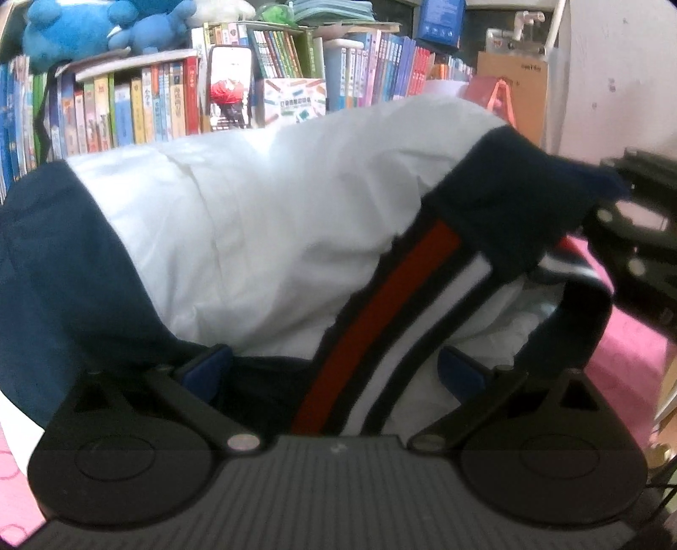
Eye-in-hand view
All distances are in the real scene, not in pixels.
- straight-line distance point (527,97) to point (242,25): 61 cm
- range to point (433,265): 11 cm
- point (471,51) distance to camera: 58 cm
- viewer distance to point (463,276): 11 cm
- point (471,51) ↔ point (546,186) distance: 76 cm
- point (305,97) camera range: 48 cm
